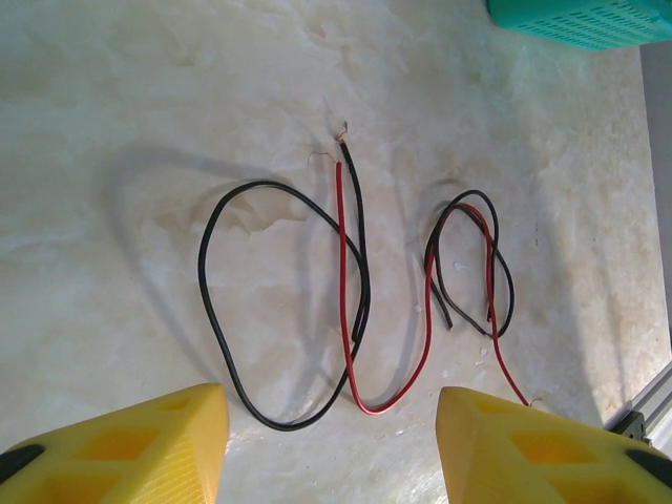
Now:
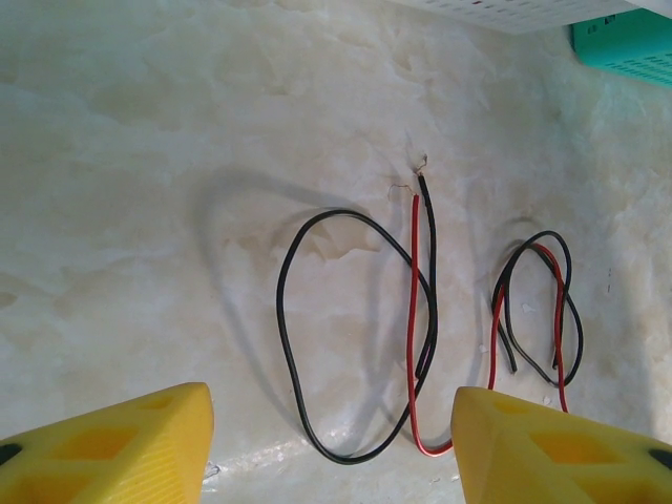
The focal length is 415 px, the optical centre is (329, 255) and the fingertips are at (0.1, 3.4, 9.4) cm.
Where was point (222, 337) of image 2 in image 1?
[146, 318]
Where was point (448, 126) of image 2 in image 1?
[368, 92]
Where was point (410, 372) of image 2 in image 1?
[345, 336]
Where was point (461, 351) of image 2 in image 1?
[396, 312]
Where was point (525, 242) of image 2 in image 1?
[451, 202]
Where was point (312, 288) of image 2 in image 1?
[237, 261]
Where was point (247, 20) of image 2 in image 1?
out of view
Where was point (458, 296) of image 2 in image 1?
[389, 259]
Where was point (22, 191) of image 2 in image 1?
out of view
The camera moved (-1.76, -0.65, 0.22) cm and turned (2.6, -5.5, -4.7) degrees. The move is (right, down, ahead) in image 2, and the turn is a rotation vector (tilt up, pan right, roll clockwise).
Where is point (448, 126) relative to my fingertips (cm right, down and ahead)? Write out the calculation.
Match in image 1: (368, 92)
Lens distortion: small
Corrected for the turn = (368, 92) rotated by (-2.6, 5.5, 4.7) degrees = (420, 116)
Shift in x = 420 − 448 = -28 px
Pixels from centre = 420 − 329 = 91 px
Depth = (focal length × move right − pixels from centre × move ahead) ÷ shift = (415 × (-1.76) − 91 × 0.22) ÷ (-28) = (-730.4 − 20.02) ÷ (-28) = -750.42 ÷ (-28) = 26.8 cm
Right of the camera = (x − centre x) × depth ÷ focal length = (448 − 329) × 26.8 ÷ 415 = 7.7 cm
Down from the camera = (y − centre y) × depth ÷ focal length = (126 − 255) × 26.8 ÷ 415 = -8.3 cm
From the fingertips = (right, down, depth) − fingertips = (7.7, -8.3, 26.8) − (0.1, 3.4, 9.4) = (7.6, -11.7, 17.4) cm
Between the fingers? no
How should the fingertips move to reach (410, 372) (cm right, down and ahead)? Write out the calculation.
Match in image 1: (345, 336)
Lens distortion: small
Corrected for the turn = (345, 336) rotated by (-2.6, 5.5, 4.7) degrees = (378, 359)
Shift in x = 378 − 410 = -32 px
Pixels from centre = 378 − 329 = 49 px
Depth = (focal length × move right − pixels from centre × move ahead) ÷ shift = (415 × (-1.76) − 49 × 0.22) ÷ (-32) = (-730.4 − 10.78) ÷ (-32) = -741.18 ÷ (-32) = 23.2 cm
Right of the camera = (x − centre x) × depth ÷ focal length = (410 − 329) × 23.2 ÷ 415 = 4.5 cm
Down from the camera = (y − centre y) × depth ÷ focal length = (372 − 255) × 23.2 ÷ 415 = 6.5 cm
From the fingertips = (right, down, depth) − fingertips = (4.5, 6.5, 23.2) − (0.1, 3.4, 9.4) = (4.4, 3.1, 13.8) cm
Between the fingers? no
